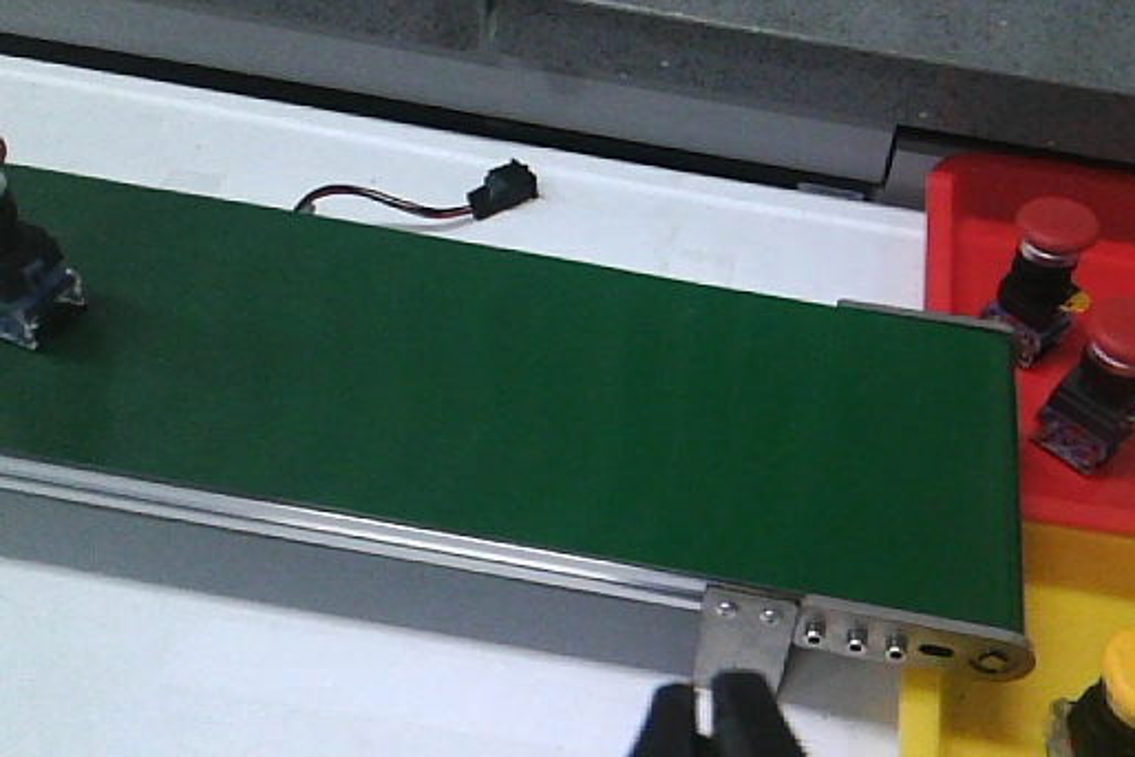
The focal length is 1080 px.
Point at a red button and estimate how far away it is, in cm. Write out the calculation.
Pixel: (1056, 226)
Endpoints: (1016, 225), (1098, 225)
Size in pixels = 1098 − 1016 = 82 px
True size ≈ 3.6 cm
Distance from the camera = focal length × true size / size in pixels = 1080 × 3.6 / 82 = 47.4 cm
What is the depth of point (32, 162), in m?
0.592
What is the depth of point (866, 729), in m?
0.419
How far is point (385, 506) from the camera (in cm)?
38.1
